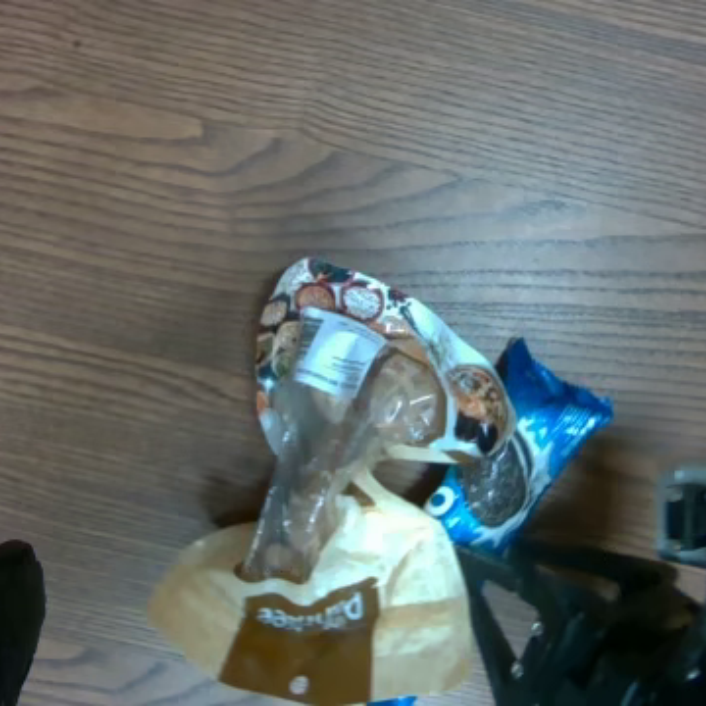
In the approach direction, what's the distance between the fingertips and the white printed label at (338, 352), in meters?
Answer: 0.189
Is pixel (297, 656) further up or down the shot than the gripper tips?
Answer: down
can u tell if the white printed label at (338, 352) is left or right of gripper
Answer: left
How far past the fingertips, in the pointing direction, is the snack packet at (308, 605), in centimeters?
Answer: 13.8
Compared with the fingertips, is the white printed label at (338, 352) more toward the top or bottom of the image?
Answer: top
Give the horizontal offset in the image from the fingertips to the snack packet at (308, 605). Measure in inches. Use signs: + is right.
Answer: -1.1
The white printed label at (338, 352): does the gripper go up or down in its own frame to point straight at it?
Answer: down
